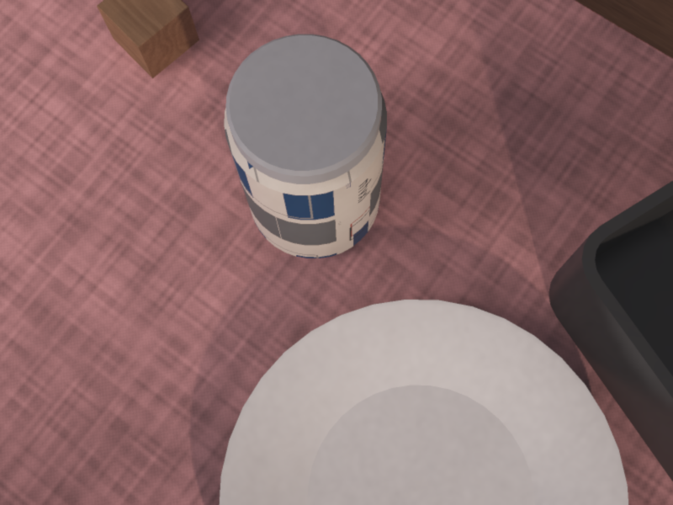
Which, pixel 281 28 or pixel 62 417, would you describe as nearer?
pixel 62 417

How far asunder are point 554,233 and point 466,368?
10.9 centimetres

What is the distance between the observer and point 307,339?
0.516 m

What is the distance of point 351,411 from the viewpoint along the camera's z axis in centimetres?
52.1

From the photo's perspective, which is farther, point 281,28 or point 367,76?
point 281,28

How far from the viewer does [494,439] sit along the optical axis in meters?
0.515

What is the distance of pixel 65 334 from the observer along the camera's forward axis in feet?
1.775

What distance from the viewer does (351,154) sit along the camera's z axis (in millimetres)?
418

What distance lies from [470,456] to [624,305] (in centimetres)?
13.7

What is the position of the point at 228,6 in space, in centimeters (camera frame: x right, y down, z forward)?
(-7.6, -17.4, 60.5)

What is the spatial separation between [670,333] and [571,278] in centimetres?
9.3

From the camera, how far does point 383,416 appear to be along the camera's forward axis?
1.705ft

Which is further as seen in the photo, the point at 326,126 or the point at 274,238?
the point at 274,238

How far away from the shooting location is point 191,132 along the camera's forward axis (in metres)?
0.578

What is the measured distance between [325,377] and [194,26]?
0.253m

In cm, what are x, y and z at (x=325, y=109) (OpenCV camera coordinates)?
(-0.6, -7.1, 42.5)

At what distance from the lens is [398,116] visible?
579mm
